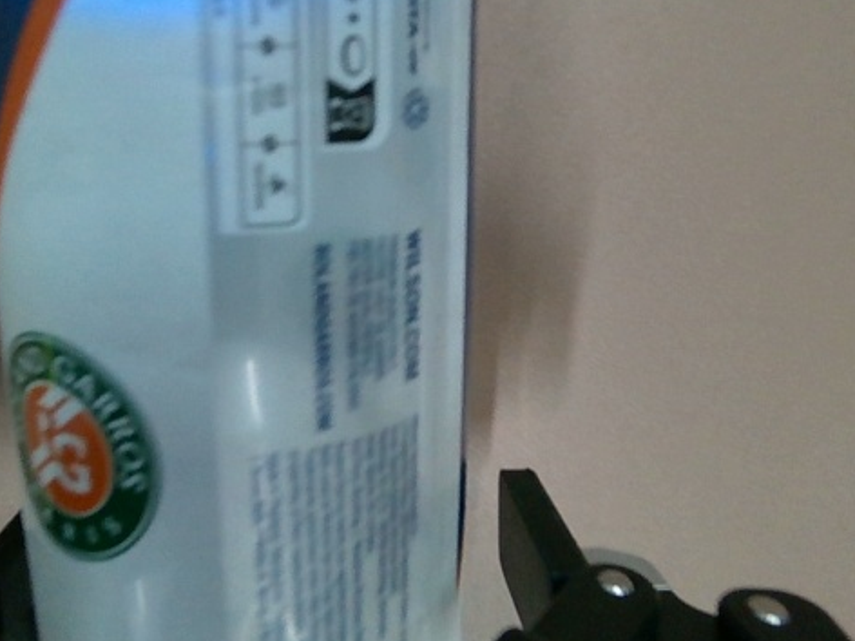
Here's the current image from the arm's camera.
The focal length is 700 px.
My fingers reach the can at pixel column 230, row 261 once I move 3 millimetres to the left, 67 millimetres up and 74 millimetres back.
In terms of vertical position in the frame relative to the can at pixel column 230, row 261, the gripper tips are further down.
